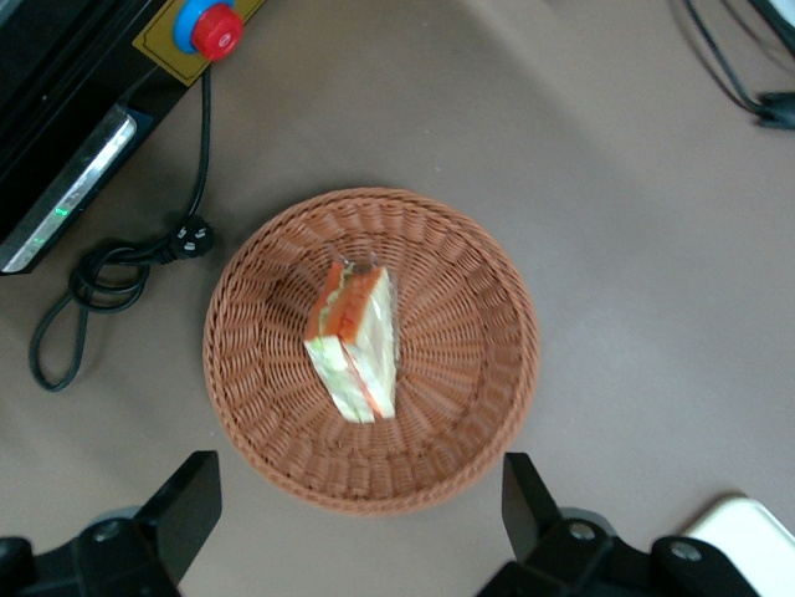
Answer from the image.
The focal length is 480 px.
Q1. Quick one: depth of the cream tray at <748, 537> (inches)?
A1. 20.1

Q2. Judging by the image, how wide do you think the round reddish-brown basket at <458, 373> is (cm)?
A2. 29.3

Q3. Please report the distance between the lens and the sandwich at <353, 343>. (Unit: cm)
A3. 34.1

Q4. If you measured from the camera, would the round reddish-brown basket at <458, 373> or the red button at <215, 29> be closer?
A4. red button

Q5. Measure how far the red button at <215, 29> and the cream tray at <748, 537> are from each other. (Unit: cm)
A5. 69.7

